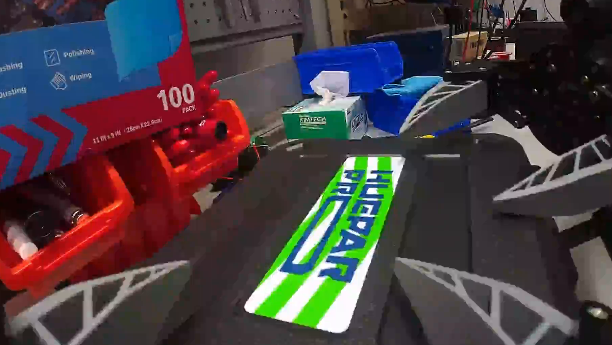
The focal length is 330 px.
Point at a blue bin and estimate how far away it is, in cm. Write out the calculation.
Position in the image: (374, 65)
Edge pixels: (347, 46), (353, 93)
Apparent size = sqrt((353 - 347)**2 + (93 - 46)**2) = 47 px
True size ~ 8.3 cm
Distance = focal length * true size / apparent size = 330 * 8.3 / 47 = 58.3 cm
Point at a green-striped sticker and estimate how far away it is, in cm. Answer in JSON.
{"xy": [311, 284], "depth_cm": 12.8}
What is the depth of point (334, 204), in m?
0.18
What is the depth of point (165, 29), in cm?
24.9
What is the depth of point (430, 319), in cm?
8.9
